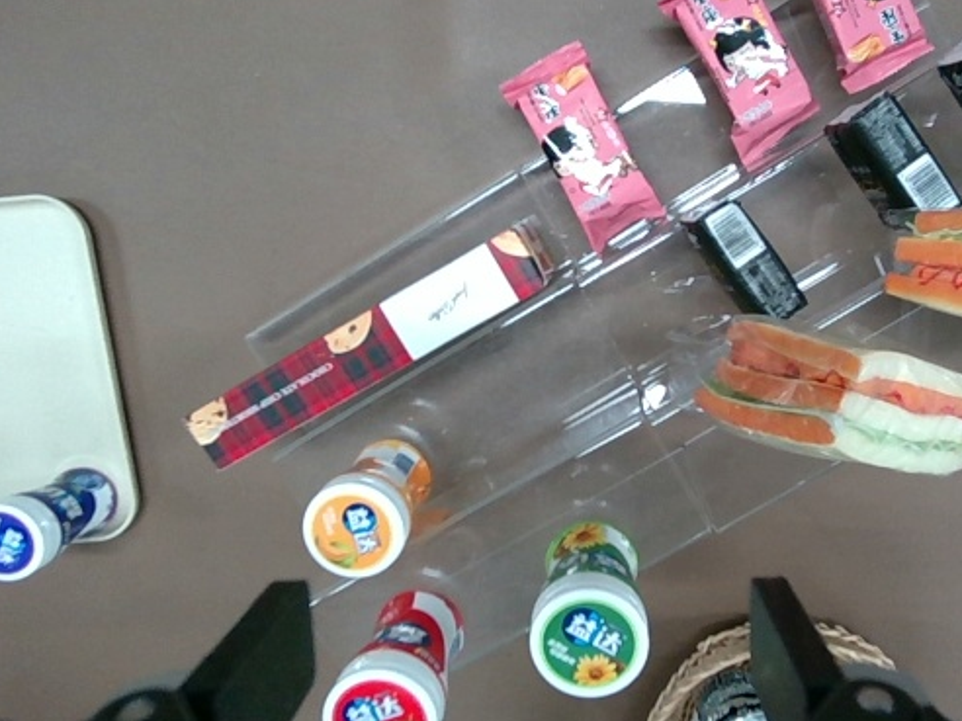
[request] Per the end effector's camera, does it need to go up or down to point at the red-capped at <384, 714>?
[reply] Down
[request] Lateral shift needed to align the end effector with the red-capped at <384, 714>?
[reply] Left by 85 mm
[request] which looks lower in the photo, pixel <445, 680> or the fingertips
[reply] Pixel <445, 680>
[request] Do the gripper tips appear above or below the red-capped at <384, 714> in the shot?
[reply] Above
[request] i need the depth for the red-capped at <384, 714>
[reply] 350 mm
